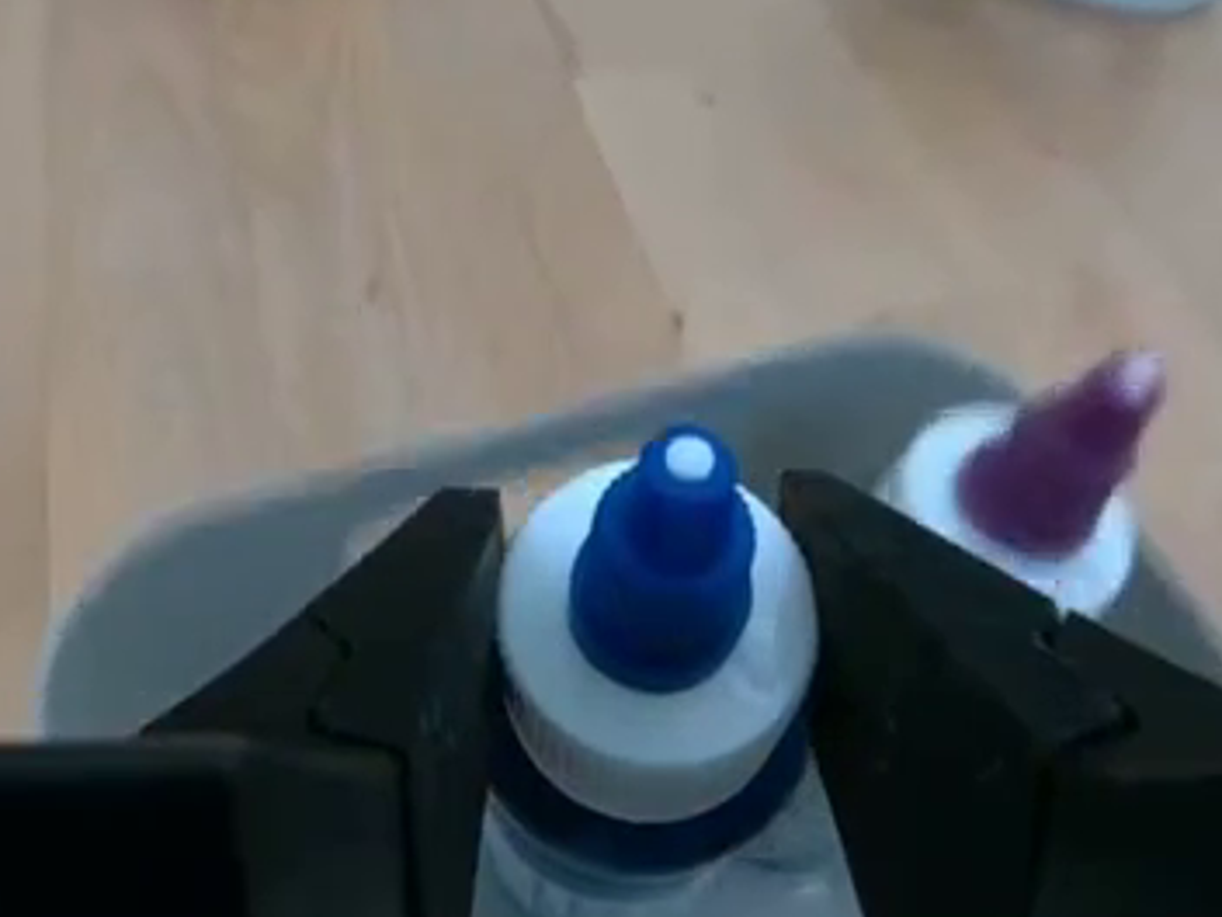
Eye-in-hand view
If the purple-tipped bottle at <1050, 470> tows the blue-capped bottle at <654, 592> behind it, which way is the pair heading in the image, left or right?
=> right
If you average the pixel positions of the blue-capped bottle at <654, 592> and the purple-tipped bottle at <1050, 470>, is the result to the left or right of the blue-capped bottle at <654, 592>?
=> right
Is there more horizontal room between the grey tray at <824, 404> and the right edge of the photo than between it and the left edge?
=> no
